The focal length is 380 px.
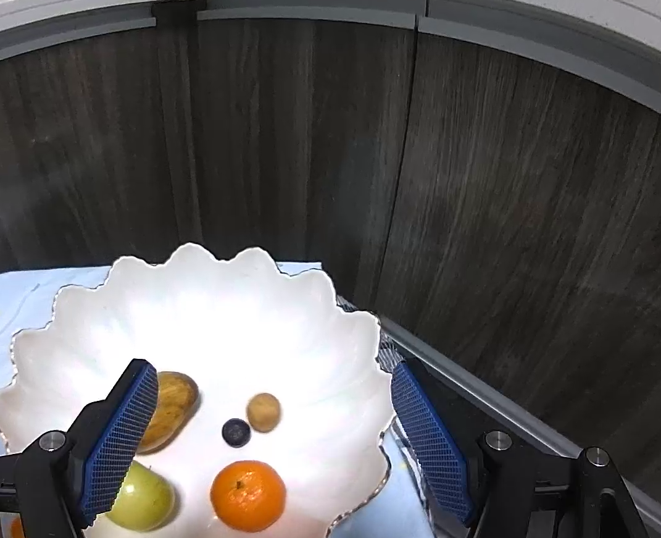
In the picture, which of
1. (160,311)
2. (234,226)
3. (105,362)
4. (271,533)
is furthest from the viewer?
(234,226)

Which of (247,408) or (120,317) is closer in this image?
(247,408)

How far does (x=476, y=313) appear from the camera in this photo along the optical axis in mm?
350

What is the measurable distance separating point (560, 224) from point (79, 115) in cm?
57.1

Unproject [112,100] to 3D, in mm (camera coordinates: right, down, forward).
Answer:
(-302, -241, 437)

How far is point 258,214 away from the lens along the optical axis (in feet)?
1.74

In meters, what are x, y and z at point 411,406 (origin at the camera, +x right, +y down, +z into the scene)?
(0.023, 0.038, 0.100)

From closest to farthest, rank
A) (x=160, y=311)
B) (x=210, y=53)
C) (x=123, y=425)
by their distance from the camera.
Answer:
(x=123, y=425), (x=160, y=311), (x=210, y=53)

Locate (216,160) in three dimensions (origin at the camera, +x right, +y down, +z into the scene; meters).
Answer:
(-0.173, -0.167, 0.550)

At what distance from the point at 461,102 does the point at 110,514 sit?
0.38 meters

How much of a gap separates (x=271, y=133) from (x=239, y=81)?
8.6cm

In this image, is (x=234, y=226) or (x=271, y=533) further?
(x=234, y=226)

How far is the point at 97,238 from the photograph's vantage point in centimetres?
52.1

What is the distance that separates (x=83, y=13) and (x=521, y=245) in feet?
1.86

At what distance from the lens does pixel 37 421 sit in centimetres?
19.8

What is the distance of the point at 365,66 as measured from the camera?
31.4 centimetres

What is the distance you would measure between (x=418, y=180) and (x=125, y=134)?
42.5cm

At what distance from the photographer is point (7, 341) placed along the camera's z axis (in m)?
0.28

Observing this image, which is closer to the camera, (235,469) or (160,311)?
(235,469)

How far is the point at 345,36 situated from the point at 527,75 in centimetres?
17.3

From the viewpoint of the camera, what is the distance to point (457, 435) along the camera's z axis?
0.258ft

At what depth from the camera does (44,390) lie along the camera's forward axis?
22.0 cm

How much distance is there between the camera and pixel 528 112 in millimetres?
239
